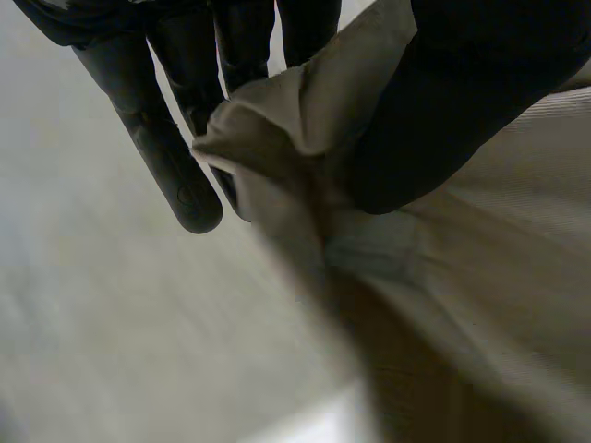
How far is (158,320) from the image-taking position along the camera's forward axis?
570 mm

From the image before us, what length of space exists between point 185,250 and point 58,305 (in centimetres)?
20.3

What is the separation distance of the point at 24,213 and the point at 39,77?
0.208 metres

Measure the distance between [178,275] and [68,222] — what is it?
0.601 feet

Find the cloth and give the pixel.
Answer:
[305, 110]

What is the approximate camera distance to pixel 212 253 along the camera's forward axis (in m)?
0.586

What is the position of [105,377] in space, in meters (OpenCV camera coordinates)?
(-0.294, 0.237, 0.554)

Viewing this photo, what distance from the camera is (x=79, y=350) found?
549 millimetres

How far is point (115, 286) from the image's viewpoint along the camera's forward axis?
1.836 ft

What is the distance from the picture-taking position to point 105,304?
0.557m

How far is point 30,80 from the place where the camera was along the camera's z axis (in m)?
0.545

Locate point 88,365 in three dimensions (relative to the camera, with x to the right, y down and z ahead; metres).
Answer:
(-0.319, 0.217, 0.550)

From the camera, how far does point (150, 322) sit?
1.863 feet

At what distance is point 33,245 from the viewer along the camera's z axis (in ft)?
1.775

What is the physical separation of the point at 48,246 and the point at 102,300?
11.4 cm
